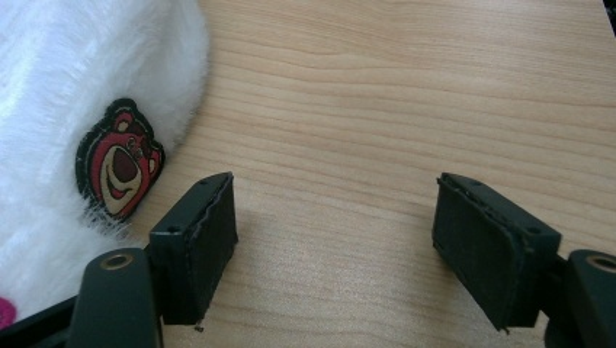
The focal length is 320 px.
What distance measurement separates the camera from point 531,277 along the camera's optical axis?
0.061m

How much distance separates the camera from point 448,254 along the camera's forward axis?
9.4 cm

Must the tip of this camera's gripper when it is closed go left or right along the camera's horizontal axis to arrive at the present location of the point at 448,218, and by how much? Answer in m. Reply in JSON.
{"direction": "right", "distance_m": 0.029}

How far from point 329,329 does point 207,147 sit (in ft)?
0.262

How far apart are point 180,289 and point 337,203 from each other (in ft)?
0.204

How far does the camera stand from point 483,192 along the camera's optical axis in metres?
0.078

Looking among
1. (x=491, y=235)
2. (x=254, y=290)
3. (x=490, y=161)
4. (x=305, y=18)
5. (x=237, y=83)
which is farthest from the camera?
(x=305, y=18)

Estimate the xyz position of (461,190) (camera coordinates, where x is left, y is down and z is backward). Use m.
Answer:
(-0.040, 0.004, -0.082)

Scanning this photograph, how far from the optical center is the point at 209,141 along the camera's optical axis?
126 millimetres

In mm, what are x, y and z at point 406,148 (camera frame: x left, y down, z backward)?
(-39, -10, -124)

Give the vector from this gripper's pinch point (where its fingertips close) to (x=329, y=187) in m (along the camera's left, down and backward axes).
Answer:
(0.001, -0.001, -0.003)

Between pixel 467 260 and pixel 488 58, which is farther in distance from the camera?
pixel 488 58

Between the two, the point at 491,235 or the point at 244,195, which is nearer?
the point at 491,235

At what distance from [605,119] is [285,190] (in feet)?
0.445

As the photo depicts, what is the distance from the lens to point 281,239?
0.348ft

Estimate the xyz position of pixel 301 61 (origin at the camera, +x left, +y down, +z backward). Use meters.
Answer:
(0.003, -0.053, -0.148)

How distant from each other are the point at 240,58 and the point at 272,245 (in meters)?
0.092

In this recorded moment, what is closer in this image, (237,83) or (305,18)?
(237,83)

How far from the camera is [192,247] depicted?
6.4 centimetres

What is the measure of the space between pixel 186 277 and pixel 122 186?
0.194 ft

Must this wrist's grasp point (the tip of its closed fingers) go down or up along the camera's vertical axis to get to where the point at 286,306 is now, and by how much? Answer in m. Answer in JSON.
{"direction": "down", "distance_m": 0.034}

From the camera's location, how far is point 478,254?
0.072m

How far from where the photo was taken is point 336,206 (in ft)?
0.368

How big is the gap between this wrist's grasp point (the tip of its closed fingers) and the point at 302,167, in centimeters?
1.6

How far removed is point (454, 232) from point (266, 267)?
0.187 ft

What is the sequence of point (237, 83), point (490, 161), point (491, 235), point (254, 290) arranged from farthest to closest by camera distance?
point (237, 83) → point (490, 161) → point (254, 290) → point (491, 235)

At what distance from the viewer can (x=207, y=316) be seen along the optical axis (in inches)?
3.73
